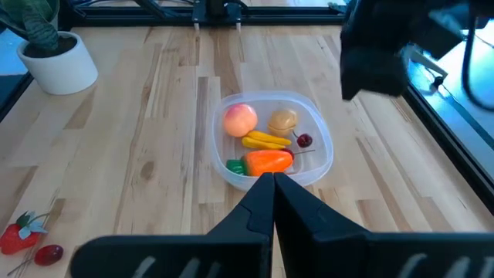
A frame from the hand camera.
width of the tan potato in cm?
About 4.1 cm across.
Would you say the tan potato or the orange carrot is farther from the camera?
The farther one is the tan potato.
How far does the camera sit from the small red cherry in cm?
I'd estimate 38.6 cm.
